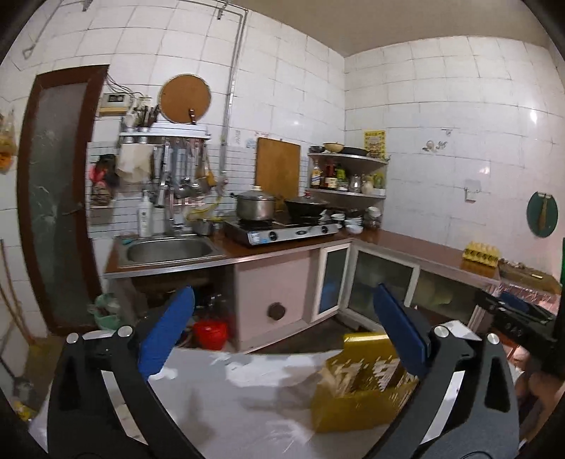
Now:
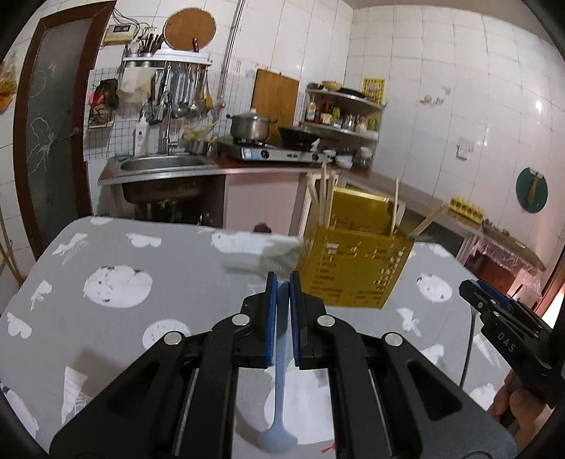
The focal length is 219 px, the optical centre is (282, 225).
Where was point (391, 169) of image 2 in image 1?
[401, 225]
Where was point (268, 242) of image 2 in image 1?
[283, 371]
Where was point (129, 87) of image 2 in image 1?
[127, 166]
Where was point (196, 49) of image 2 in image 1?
[193, 121]
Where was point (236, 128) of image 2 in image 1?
[241, 209]
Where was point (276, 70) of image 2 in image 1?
[276, 136]
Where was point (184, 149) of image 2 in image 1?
[190, 229]
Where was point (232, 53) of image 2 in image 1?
[230, 122]
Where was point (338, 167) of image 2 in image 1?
[348, 235]
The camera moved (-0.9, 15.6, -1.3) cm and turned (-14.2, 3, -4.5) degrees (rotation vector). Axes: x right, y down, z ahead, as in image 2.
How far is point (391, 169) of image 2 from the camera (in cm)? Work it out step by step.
Same point in image 1: (401, 225)
Lens distortion: too large to triangulate
Estimated depth ≈ 178.4 cm
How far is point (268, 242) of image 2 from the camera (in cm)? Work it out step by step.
Same point in image 1: (283, 371)
Lens distortion: too large to triangulate
Estimated depth ≈ 44.1 cm
